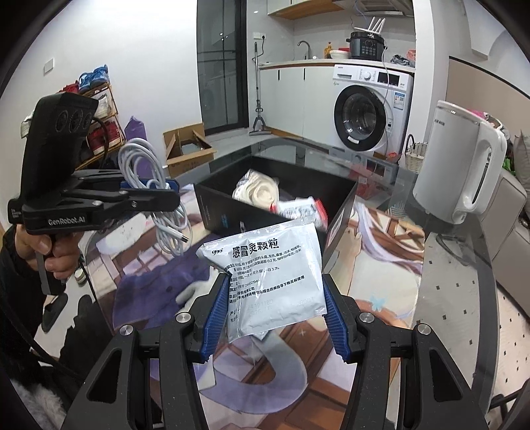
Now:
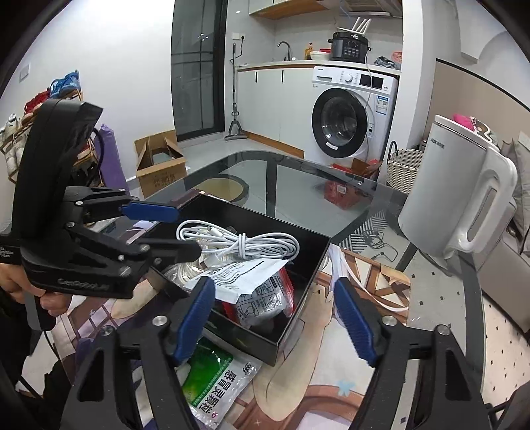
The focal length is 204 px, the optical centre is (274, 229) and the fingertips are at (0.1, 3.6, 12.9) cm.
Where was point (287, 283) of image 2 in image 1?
[321, 210]
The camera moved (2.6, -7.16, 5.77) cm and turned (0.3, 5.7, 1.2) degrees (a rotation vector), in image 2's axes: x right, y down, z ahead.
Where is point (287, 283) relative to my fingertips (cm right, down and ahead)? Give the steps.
Match in image 1: (321, 210)
Lens distortion: small
Without the rotation = (321, 210) rotated by (-0.3, -5.7, -1.2) degrees = (300, 211)
Shift in y = 211 − 283 = -72 px
Pixels from centre = 211 − 229 = -18 px
Depth = (focal length × move down − pixels from centre × move ahead) ÷ shift = (204 × (-7.16) − (-18) × 5.77) ÷ (-72) = (-1460.64 − (-103.86)) ÷ (-72) = -1356.78 ÷ (-72) = 18.8 cm
Right of the camera = (x − centre x) × depth ÷ focal length = (287 − 274) × 18.8 ÷ 204 = 1.2 cm
Down from the camera = (y − centre y) × depth ÷ focal length = (283 − 229) × 18.8 ÷ 204 = 5.0 cm
Offset = (right, down, depth) − fingertips = (1.2, 5.0, 18.8) − (0.1, 3.6, 12.9) = (1.1, 1.4, 5.9) cm
Would closing now pinch that exact spot? no
